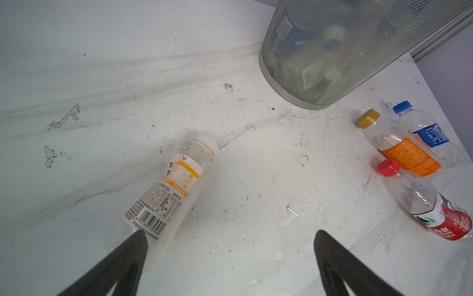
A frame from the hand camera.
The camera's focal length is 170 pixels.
- sideways offset the white-labelled bottle at (156, 215) vs gripper
A rough figure will do.
- Should be 3 in to the left.
- Quick one: depth of the white-labelled bottle at (156, 215)? A rough figure will do.
- About 6 in from the camera.
